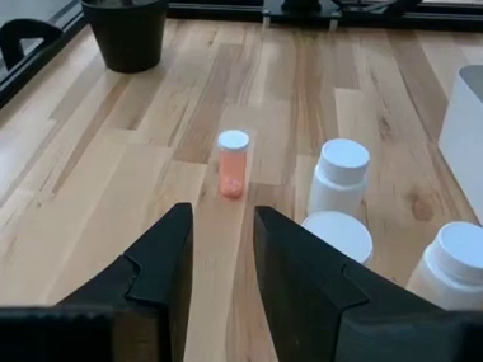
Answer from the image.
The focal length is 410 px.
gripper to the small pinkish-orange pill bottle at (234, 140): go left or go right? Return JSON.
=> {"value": "right"}
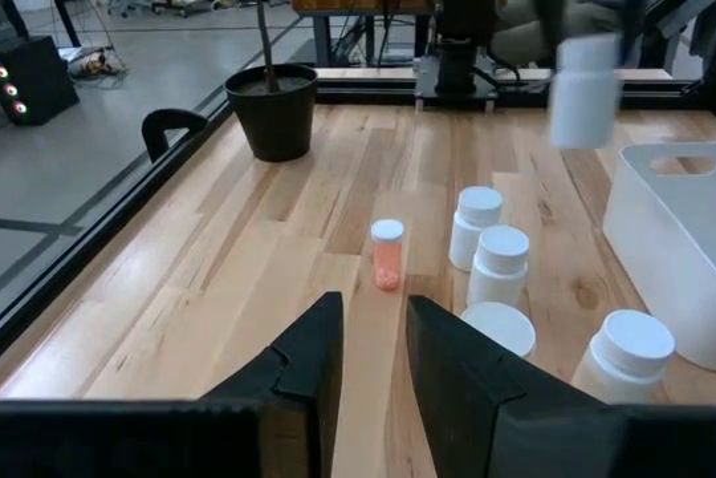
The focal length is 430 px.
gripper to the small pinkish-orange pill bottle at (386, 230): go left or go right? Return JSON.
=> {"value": "right"}
